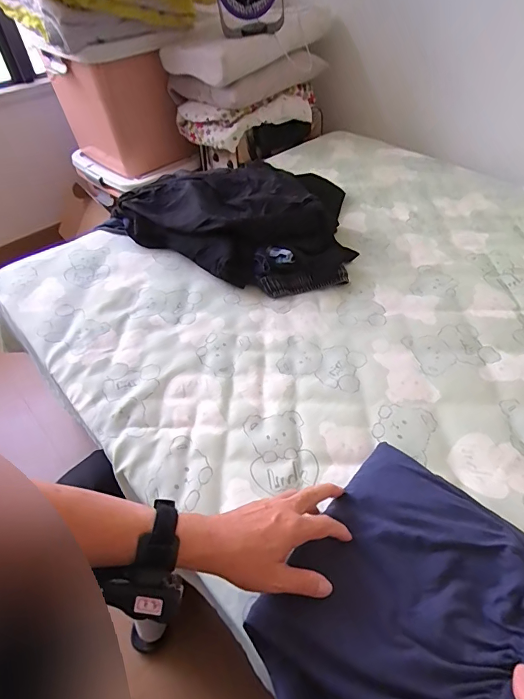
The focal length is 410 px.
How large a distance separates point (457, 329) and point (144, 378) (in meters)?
0.555

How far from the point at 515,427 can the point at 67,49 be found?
141.9 centimetres

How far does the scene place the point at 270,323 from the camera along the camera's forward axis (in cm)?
76.3

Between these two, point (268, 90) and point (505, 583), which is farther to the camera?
point (268, 90)

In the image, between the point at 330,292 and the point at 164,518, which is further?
the point at 330,292

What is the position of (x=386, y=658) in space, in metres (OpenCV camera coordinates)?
(0.115, 0.287, 0.376)

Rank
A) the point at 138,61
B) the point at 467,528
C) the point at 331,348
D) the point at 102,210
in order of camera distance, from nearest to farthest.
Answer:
the point at 467,528
the point at 331,348
the point at 138,61
the point at 102,210

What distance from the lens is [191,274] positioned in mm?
847

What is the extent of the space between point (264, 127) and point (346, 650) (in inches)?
54.00

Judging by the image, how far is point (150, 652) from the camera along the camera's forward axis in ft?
2.808

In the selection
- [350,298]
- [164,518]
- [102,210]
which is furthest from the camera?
[102,210]

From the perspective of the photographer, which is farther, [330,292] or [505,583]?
[330,292]

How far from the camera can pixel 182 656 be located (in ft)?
2.802

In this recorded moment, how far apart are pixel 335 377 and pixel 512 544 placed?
0.321 meters

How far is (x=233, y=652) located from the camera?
852 mm

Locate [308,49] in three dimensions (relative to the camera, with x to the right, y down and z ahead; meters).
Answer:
(0.155, -1.002, 1.352)

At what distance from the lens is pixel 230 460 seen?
56.1 cm

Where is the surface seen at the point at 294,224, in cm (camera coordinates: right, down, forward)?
(6.9, -26.4, 85.8)

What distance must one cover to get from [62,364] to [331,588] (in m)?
0.551

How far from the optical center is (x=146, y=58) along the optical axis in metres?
1.324

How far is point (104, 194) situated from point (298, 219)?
103.7 centimetres

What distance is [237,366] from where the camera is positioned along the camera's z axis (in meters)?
0.692

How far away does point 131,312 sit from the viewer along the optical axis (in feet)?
2.565
